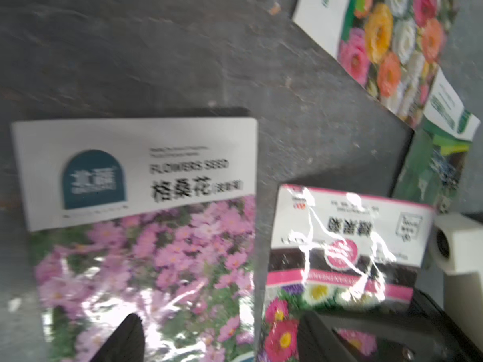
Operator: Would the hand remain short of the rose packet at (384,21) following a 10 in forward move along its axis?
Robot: No
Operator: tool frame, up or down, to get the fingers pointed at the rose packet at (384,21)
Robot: In the end effector's frame, the vertical direction toward the rose packet at (384,21) is up.
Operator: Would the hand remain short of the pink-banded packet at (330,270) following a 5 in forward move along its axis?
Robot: No
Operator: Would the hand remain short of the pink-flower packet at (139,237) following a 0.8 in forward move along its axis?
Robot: Yes
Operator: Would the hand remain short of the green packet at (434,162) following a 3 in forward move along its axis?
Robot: Yes
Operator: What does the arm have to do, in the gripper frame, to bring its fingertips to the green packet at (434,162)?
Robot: Move the gripper 22.9 cm right, 2.5 cm down and 19.9 cm forward.
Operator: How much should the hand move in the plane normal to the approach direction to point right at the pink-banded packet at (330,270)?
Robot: It's 8.1 cm right and 5.4 cm down.
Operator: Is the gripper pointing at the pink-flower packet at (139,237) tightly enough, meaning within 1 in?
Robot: No
